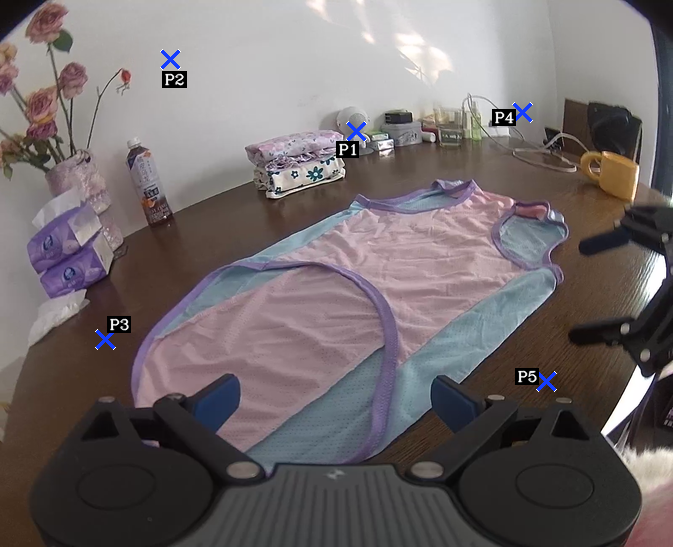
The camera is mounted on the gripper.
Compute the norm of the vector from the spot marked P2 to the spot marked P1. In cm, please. 50.8
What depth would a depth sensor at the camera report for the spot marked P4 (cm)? 99.7
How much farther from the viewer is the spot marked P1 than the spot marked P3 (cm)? 41.3
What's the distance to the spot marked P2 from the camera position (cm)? 46.7
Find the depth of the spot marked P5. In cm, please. 18.6
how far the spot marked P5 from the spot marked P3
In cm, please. 45.9
